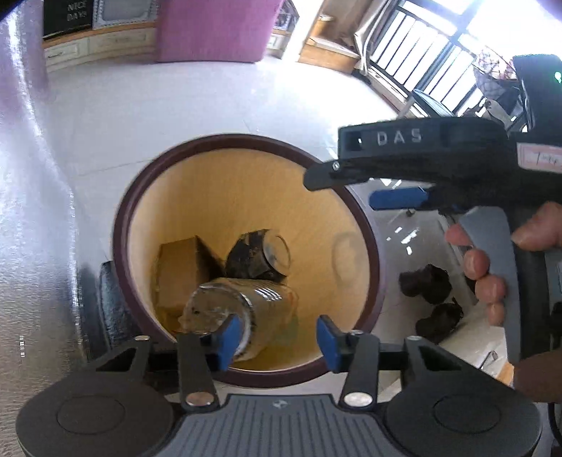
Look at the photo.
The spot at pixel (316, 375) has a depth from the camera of 176 mm.
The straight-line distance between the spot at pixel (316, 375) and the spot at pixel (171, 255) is 207 mm.
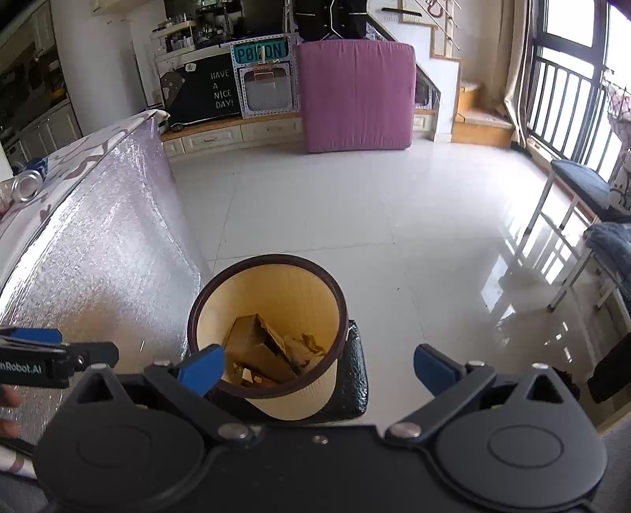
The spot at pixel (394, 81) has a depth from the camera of 1498 mm.
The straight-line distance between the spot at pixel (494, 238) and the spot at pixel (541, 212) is 305 mm.
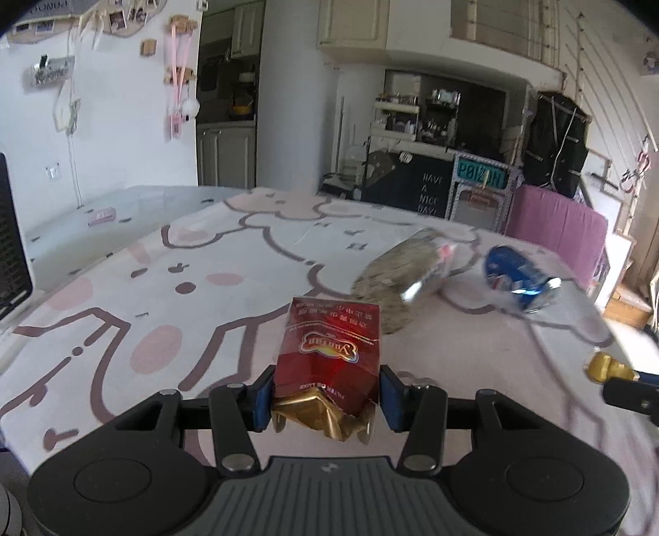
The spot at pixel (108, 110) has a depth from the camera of 642 mm.
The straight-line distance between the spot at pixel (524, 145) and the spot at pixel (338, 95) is 1479 mm.
